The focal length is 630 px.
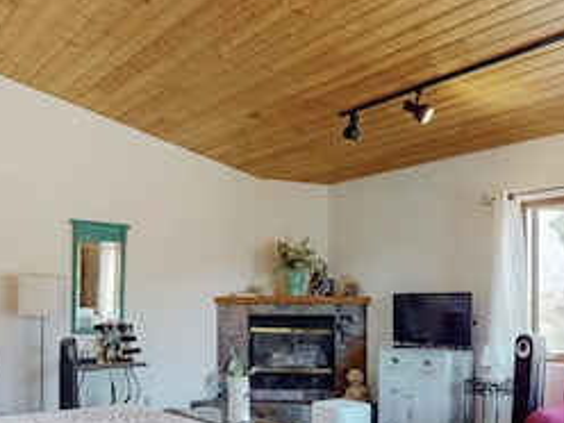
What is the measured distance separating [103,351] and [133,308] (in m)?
0.46

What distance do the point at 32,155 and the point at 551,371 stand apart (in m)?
4.32

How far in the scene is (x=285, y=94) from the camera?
4532 millimetres

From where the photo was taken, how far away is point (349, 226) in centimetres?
629

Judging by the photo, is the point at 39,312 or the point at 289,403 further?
the point at 289,403

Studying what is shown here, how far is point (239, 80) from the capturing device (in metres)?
4.43

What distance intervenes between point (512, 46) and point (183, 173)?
318cm

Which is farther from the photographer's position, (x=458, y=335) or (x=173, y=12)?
(x=458, y=335)

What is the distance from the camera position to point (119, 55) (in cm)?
435

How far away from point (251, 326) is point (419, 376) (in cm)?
177

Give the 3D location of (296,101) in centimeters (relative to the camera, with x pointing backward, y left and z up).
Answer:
(-462, -10, 75)

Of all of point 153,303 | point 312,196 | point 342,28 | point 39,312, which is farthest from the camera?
point 312,196

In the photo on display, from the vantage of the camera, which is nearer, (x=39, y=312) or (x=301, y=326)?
(x=39, y=312)

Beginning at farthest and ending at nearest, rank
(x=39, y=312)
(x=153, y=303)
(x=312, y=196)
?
(x=312, y=196) > (x=153, y=303) > (x=39, y=312)

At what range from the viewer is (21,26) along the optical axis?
421cm

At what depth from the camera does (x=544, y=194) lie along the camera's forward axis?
4.67 meters

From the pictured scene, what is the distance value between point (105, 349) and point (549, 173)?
3740 mm

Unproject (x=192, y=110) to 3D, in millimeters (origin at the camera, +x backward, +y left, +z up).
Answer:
(-5066, 708, 757)

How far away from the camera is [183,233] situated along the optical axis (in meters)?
5.82

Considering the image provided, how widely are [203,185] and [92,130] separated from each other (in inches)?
44.4

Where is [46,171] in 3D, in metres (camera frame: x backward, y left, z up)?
(-5.13, 1.90, 0.29)

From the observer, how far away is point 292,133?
5.22m

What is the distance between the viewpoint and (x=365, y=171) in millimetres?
6010
